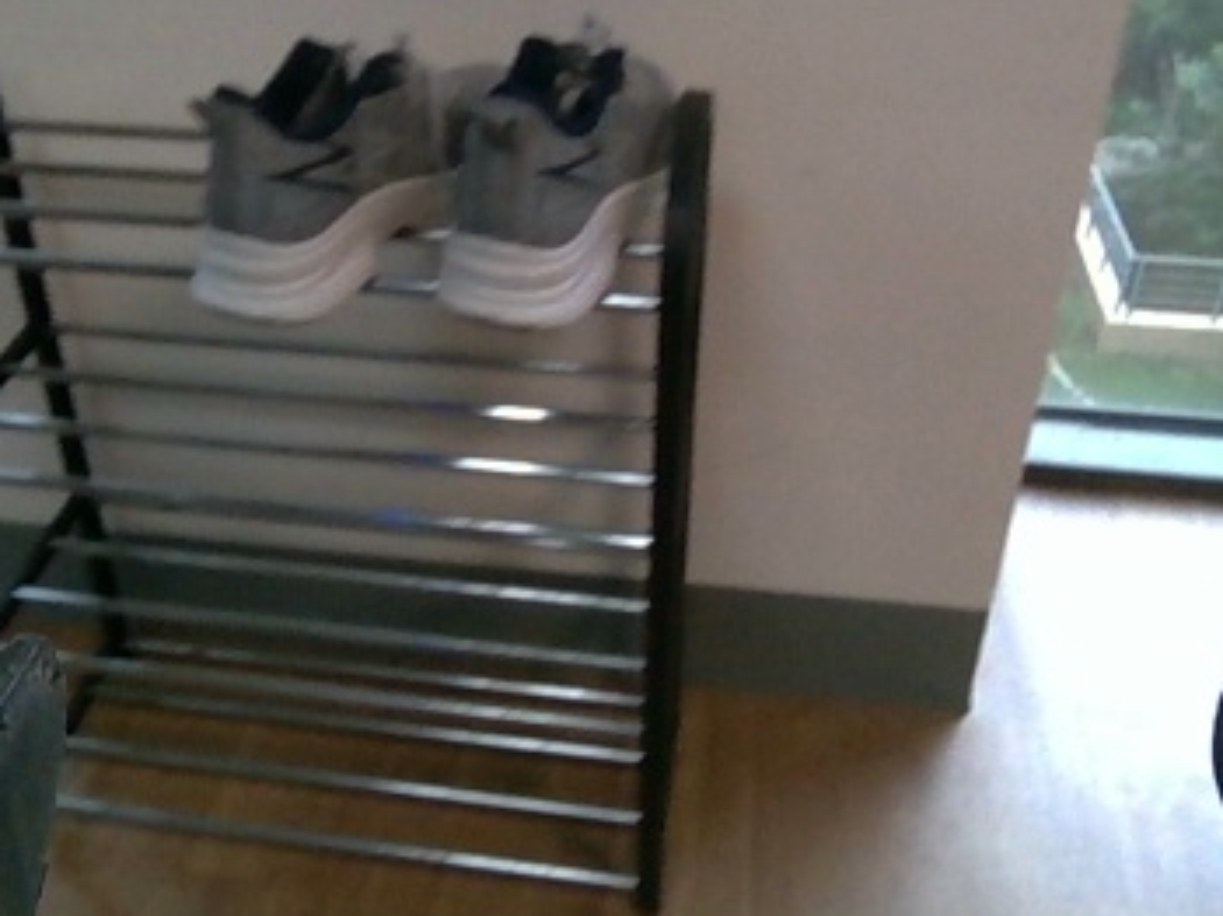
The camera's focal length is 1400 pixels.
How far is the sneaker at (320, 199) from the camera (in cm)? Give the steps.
Physical size ≈ 12.7 cm
Edges: (318, 313), (323, 48)
Apparent size = √((323 − 318)² + (313 − 48)²) = 265 px
Depth = focal length × physical size ÷ apparent size = 1400 × 12.7 ÷ 265 = 67.1 cm
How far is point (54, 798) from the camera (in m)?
0.098
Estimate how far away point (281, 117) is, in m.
0.650
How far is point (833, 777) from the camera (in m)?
1.080
